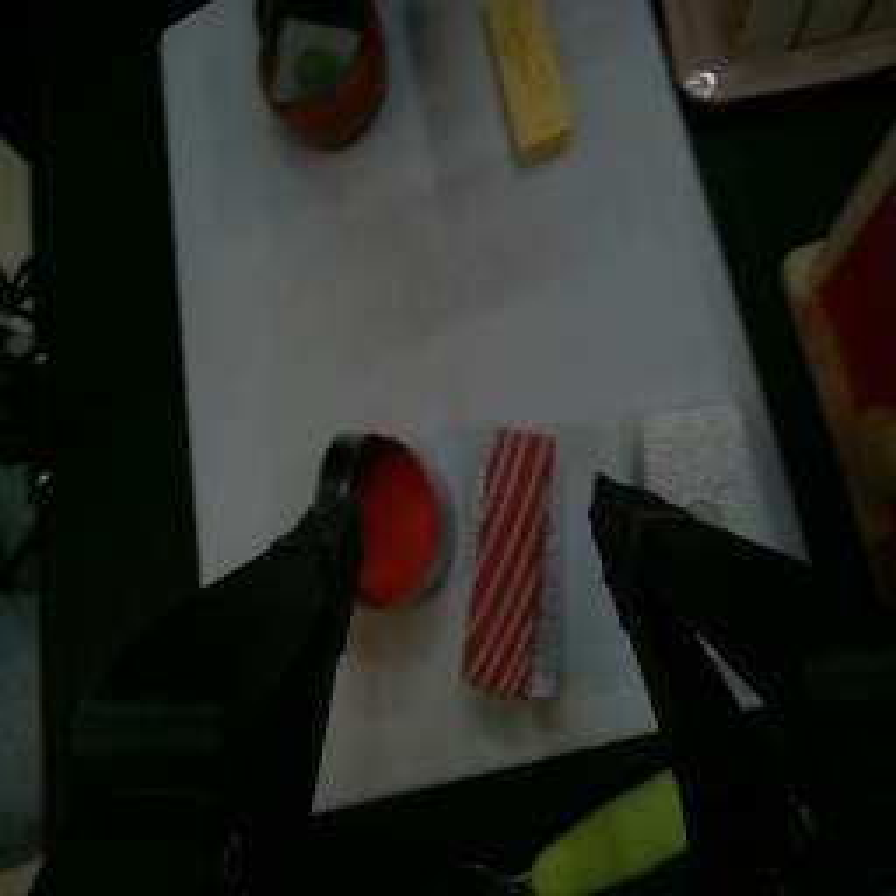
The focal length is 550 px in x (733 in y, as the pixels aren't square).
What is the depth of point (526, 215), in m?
0.249
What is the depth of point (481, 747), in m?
0.216
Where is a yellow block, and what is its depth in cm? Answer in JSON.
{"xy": [530, 71], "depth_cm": 25.0}
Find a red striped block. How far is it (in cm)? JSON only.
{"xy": [519, 561], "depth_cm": 19.5}
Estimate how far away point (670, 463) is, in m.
0.200
